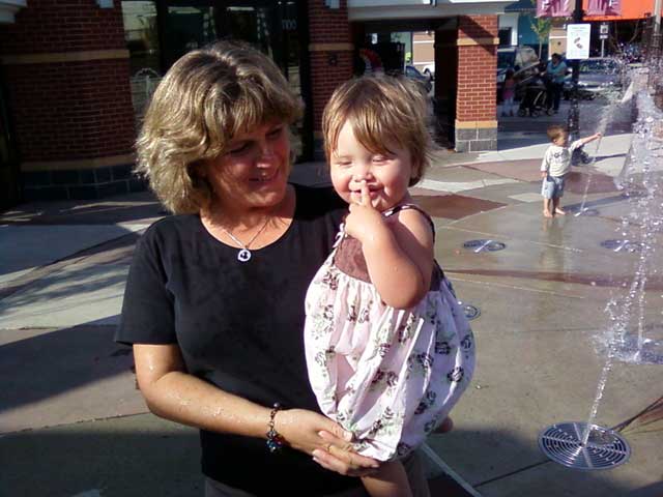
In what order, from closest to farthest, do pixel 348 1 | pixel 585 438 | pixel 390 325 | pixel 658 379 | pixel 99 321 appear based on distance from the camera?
pixel 390 325
pixel 585 438
pixel 658 379
pixel 99 321
pixel 348 1

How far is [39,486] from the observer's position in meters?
3.28

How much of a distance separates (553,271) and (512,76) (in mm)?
17227

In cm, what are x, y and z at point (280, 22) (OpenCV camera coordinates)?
(-90, -398, 1198)

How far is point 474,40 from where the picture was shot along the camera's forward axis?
504 inches

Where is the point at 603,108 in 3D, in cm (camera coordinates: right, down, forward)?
(881, -455, 2206)

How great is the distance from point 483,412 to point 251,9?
9.60 metres

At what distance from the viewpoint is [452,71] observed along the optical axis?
14.3m

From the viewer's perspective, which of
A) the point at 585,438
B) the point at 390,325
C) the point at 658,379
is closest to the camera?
the point at 390,325

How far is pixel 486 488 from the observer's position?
10.7 feet

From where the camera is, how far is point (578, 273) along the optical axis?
6262mm

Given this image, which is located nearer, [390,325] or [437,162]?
[390,325]

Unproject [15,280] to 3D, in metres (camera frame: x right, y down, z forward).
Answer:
(-3.00, 0.30, 6.45)

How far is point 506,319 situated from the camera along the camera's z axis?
17.2ft

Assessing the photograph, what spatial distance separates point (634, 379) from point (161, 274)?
3.56 meters

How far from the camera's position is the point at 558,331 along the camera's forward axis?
499 cm

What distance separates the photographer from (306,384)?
1.69 metres

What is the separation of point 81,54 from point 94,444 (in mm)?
7718

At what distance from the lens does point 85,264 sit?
6.88m

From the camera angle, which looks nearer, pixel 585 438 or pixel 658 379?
pixel 585 438

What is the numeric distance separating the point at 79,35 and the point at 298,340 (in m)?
9.46

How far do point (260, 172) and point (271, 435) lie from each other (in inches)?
25.2

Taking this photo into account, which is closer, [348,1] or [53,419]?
[53,419]
